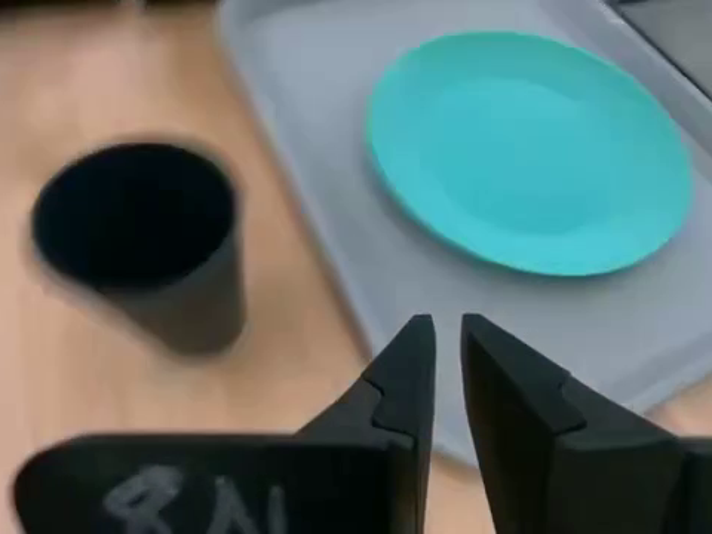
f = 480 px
Out of the tray at x=644, y=327 and the cup at x=134, y=221, the one positioned farther from the gripper's fingertips is the tray.
Since the cup at x=134, y=221 won't move, the plate at x=530, y=153 must go to the left in the image to meet it.
the cup at x=134, y=221 is the destination; in depth from the camera, the plate at x=530, y=153 goes closer
Considering only the image's vertical axis, the way the plate at x=530, y=153 lies from the tray at x=644, y=327 is up.
